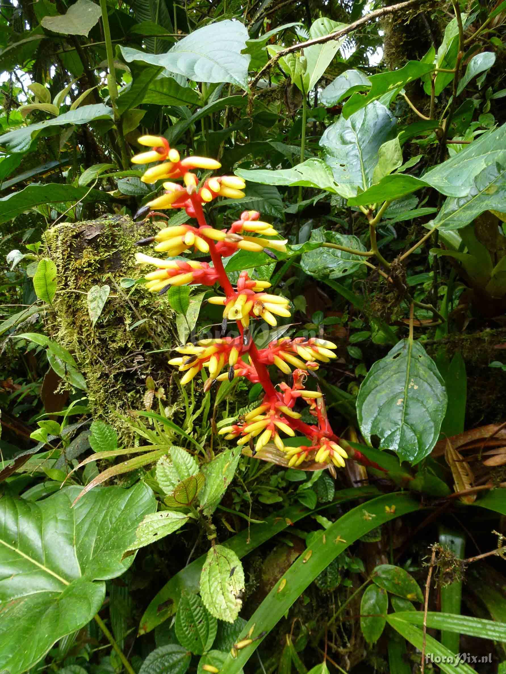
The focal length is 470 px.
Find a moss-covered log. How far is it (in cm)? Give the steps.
Pixel: (119, 318)
Edge pixels: (88, 221), (125, 437)
Size in the image = sqrt((125 - 88)^2 + (437 - 221)^2) = 219 px
Physical size ≈ 40.3 cm
Depth = focal length * physical size / size in the image = 470 * 40.3 / 219 = 86.5 cm
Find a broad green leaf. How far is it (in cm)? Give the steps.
Pixel: (204, 54)
Edge pixels: (124, 58), (247, 55)
Size in the image = sqrt((247 - 124)^2 + (58 - 55)^2) = 123 px
Physical size ≈ 16.3 cm
Depth = focal length * physical size / size in the image = 470 * 16.3 / 123 = 62.3 cm
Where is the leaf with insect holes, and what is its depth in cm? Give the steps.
Pixel: (403, 401)
Edge pixels: (402, 459), (403, 339)
Size in the image = sqrt((403 - 402)^2 + (459 - 339)^2) = 120 px
Physical size ≈ 16.8 cm
Depth = focal length * physical size / size in the image = 470 * 16.8 / 120 = 65.8 cm
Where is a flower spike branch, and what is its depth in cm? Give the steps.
Pixel: (237, 311)
Edge pixels: (150, 135), (334, 472)
Size in the image = sqrt((334 - 150)^2 + (472 - 135)^2) = 384 px
Physical size ≈ 42.5 cm
Depth = focal length * physical size / size in the image = 470 * 42.5 / 384 = 52.0 cm
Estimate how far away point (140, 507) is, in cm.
66.9
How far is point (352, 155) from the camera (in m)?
0.694
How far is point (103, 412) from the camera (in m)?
0.841
